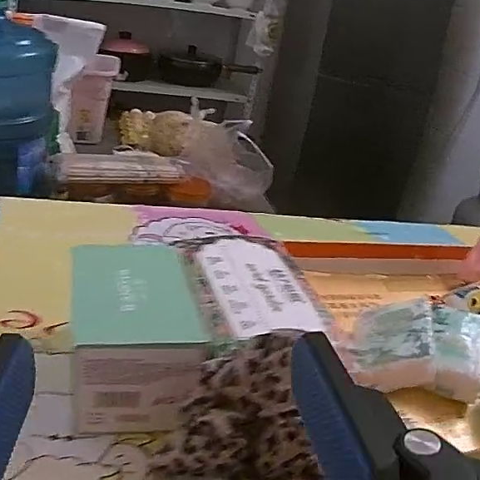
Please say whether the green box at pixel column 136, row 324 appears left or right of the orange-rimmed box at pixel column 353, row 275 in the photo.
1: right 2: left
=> 2
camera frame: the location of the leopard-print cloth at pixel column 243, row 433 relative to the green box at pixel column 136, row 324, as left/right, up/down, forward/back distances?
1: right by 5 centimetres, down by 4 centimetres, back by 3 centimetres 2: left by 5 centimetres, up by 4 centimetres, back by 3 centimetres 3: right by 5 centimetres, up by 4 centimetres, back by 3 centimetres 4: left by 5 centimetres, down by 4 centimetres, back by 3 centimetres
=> 1
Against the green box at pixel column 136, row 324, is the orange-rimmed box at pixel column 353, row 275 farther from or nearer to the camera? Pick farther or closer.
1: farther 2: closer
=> 1
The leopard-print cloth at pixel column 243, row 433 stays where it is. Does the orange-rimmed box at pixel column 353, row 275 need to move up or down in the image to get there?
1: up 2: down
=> 2
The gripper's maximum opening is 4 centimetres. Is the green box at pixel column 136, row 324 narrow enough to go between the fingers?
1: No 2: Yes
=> 1
